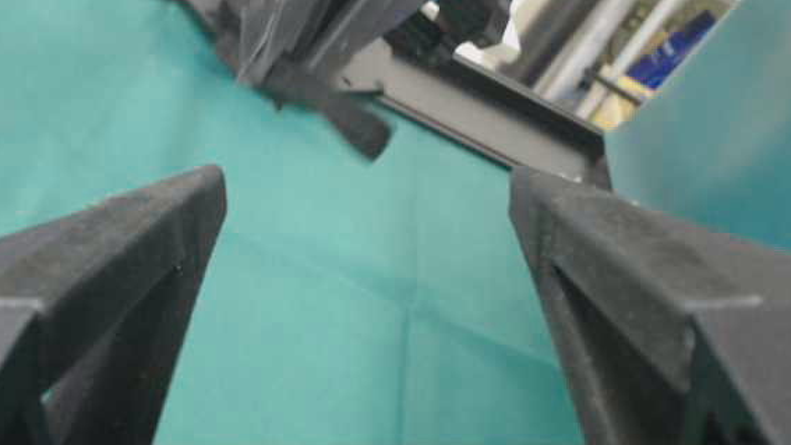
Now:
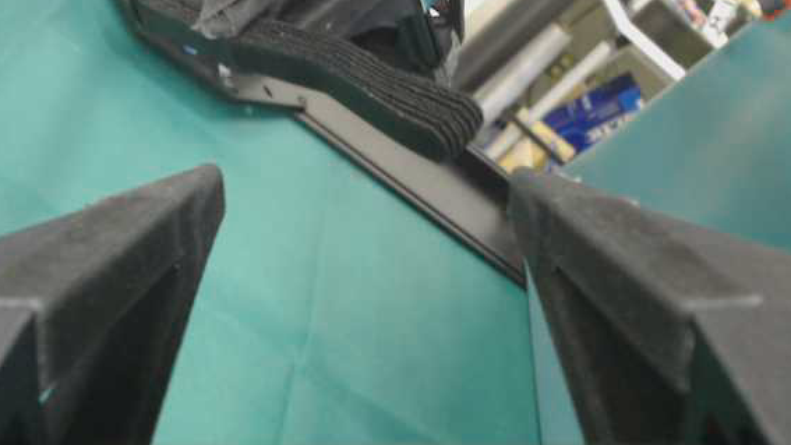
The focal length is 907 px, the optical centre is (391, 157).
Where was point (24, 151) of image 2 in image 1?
[148, 163]
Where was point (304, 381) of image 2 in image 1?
[420, 323]
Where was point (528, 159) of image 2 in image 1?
[617, 114]
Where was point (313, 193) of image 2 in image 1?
[402, 164]
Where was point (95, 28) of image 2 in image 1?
[187, 52]
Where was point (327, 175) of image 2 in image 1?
[413, 147]
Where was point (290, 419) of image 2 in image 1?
[412, 355]
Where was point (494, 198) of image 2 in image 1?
[576, 146]
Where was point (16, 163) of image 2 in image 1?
[143, 174]
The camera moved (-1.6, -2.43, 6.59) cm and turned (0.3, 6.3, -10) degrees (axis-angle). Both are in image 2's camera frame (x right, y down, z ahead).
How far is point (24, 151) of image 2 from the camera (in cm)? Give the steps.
Same point in image 1: (148, 163)
Lens distortion: small
Without the rotation = (148, 163) rotated by (-0.3, -6.3, 10) degrees = (40, 115)
Shift in y = 115 − 151 = -36 px
Pixels from centre = 115 − 157 = -42 px
Depth = (focal length × move down − pixels from centre × move ahead) / shift = (907 × (-2.43) − (-42) × 6.59) / (-36) = (-2204.01 − (-276.78)) / (-36) = -1927.23 / (-36) = 53.5 cm
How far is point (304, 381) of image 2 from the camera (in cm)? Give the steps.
Same point in image 1: (420, 323)
Lens distortion: small
Without the rotation = (420, 323) rotated by (-0.3, -6.3, 10) degrees = (291, 322)
Shift in y = 322 − 381 = -59 px
Pixels from centre = 322 − 157 = 165 px
Depth = (focal length × move down − pixels from centre × move ahead) / shift = (907 × (-2.43) − 165 × 6.59) / (-59) = (-2204.01 − 1087.35) / (-59) = -3291.36 / (-59) = 55.8 cm
